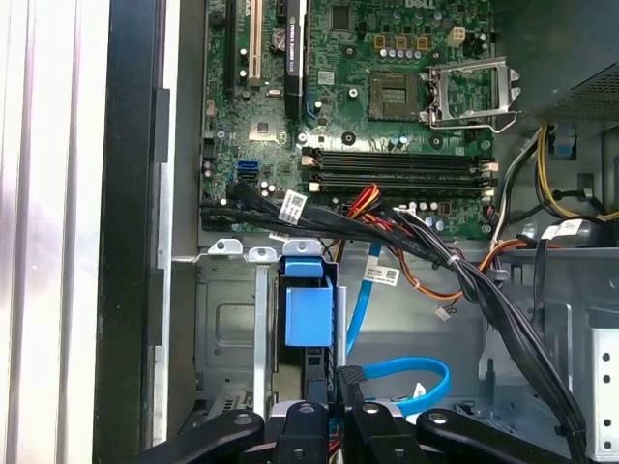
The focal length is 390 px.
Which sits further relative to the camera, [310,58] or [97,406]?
[310,58]

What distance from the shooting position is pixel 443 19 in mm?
328

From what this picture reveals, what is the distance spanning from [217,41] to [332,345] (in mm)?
268

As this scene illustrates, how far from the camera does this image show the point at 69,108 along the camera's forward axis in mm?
324

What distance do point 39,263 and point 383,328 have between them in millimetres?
296

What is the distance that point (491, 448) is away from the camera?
9.6 cm

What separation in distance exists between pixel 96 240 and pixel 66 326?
7.6 cm

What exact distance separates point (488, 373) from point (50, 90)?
1.374ft

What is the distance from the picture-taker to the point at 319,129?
31.9 centimetres

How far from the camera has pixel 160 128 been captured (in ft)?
0.523

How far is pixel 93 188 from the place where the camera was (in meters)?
0.324

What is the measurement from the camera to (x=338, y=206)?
1.016 ft

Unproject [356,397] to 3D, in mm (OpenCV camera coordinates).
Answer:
(17, 55, 130)

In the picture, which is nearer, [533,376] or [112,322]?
[112,322]

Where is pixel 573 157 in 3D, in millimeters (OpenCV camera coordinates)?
(238, -71, 340)

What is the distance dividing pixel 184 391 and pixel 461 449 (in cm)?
21.9

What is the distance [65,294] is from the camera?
1.047ft

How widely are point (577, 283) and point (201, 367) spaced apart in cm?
27.8

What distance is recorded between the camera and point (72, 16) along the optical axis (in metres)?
0.327

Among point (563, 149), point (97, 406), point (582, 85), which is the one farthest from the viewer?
point (563, 149)

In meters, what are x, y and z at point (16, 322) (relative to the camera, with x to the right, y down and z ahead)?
(-0.242, 0.072, 0.316)

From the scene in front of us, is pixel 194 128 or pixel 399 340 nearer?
pixel 194 128

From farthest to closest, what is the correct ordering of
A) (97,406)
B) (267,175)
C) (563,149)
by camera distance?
1. (563,149)
2. (267,175)
3. (97,406)
